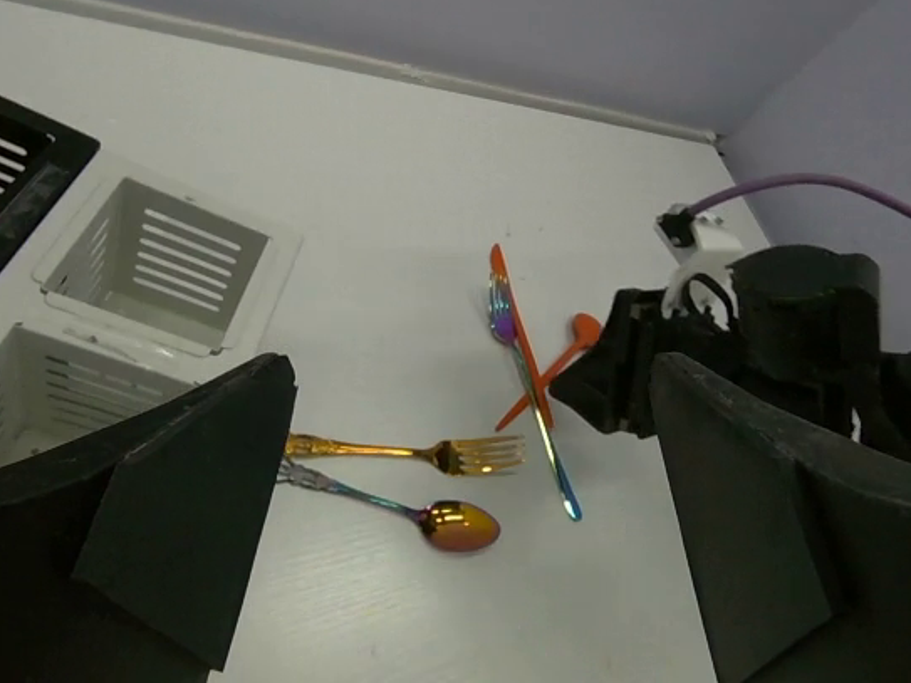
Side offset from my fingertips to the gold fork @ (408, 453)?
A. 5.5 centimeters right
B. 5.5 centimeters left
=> B.
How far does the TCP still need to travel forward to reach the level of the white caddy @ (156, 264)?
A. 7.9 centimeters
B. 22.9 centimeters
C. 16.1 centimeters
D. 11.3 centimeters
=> C.
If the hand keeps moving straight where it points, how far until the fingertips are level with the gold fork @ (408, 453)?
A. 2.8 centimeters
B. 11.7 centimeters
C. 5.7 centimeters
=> B.
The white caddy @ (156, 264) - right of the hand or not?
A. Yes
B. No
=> B.
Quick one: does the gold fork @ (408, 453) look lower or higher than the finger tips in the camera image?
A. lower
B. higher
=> A.
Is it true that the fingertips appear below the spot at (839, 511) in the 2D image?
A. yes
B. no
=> B.
